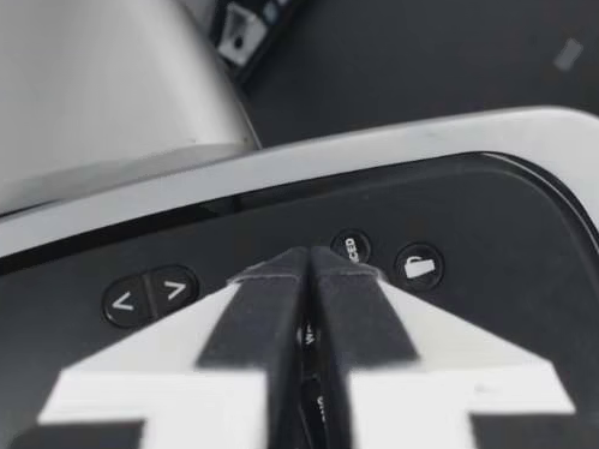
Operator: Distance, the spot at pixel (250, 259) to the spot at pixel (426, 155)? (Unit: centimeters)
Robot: 5 centimeters.
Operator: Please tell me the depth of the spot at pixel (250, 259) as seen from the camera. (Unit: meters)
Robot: 0.17 meters.
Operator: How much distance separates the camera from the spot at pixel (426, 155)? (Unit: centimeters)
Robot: 18 centimeters.
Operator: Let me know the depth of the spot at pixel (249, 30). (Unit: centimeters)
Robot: 48 centimeters.
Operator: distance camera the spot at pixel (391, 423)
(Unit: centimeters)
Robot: 6 centimeters.
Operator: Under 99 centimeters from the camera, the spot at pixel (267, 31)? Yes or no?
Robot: Yes.
